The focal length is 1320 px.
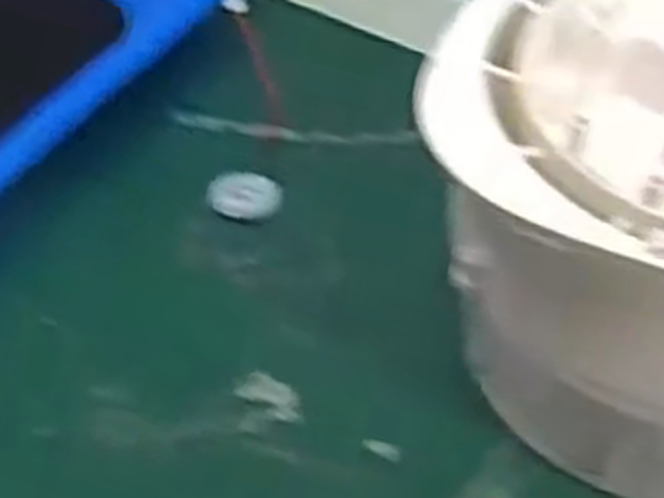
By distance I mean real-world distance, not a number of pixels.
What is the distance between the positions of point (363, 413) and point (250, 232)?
0.249 feet

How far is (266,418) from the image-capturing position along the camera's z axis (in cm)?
36.4

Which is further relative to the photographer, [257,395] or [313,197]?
[313,197]

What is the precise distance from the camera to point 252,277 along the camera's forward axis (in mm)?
400

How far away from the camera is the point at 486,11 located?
33.8 cm

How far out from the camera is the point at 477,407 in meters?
0.37

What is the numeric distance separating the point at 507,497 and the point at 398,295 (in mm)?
74

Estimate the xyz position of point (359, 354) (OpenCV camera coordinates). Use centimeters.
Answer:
(0.8, 3.0, 38.1)

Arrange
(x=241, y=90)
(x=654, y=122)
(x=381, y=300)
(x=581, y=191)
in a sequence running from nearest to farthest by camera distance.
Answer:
(x=581, y=191)
(x=654, y=122)
(x=381, y=300)
(x=241, y=90)

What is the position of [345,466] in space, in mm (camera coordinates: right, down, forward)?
(3, 57, 355)

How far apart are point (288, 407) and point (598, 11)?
0.14 m

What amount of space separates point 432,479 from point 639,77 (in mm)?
117

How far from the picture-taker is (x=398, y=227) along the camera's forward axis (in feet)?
1.37

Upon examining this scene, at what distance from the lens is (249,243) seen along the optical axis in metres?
0.41

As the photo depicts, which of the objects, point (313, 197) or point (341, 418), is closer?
point (341, 418)

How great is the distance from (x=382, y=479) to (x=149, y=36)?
17.7 centimetres

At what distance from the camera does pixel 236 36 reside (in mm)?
455

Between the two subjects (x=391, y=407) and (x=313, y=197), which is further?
(x=313, y=197)

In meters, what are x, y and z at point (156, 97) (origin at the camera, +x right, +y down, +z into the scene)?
(-0.059, -0.051, 0.443)

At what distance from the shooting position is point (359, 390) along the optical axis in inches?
14.67

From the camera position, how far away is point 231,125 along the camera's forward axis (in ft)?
1.46

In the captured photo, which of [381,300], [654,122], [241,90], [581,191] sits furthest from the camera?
[241,90]

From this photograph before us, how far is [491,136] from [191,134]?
157mm
